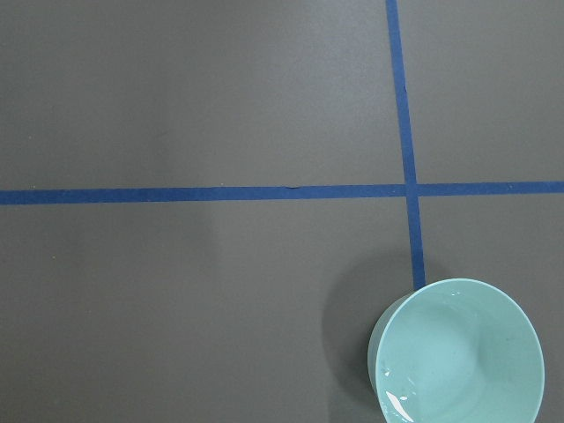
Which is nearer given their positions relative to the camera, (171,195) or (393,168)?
(171,195)

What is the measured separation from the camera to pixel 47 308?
277mm

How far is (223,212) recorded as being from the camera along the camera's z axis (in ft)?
0.990

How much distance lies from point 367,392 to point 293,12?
0.300m

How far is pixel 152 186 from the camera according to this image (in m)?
0.297

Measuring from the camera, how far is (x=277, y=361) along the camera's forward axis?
11.62 inches

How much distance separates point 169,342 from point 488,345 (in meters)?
0.236

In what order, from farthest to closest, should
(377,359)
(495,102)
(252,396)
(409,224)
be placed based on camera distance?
(495,102) > (409,224) > (252,396) > (377,359)

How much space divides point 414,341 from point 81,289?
0.799 feet

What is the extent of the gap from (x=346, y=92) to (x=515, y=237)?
0.594 feet

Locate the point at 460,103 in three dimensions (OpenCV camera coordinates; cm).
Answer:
(14.9, -9.2, 34.1)

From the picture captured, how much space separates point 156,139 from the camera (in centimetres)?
30.1

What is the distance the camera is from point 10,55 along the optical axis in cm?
29.3

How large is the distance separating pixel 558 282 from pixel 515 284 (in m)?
0.039

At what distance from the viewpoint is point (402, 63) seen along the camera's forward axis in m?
0.338

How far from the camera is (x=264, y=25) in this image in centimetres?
32.4

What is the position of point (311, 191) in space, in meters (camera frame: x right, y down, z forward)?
(0.023, -0.017, 0.314)

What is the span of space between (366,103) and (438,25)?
0.323 ft

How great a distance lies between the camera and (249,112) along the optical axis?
314mm

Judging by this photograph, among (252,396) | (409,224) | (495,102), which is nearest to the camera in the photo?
(252,396)

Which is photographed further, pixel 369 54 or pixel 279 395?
pixel 369 54

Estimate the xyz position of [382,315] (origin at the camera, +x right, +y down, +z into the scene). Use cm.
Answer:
(7.4, 7.5, 30.0)
